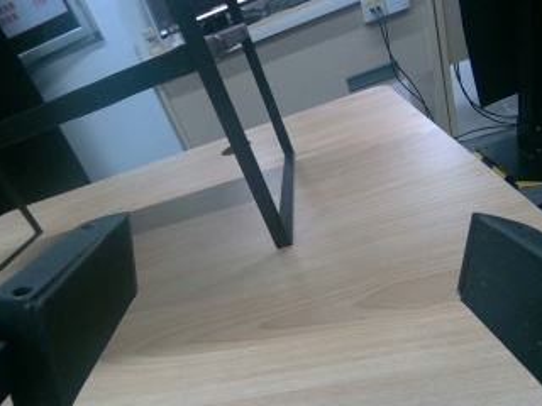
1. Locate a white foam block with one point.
not found
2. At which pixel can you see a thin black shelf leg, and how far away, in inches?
266,207, 9.7 in
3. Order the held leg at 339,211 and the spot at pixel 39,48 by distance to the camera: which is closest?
not in view
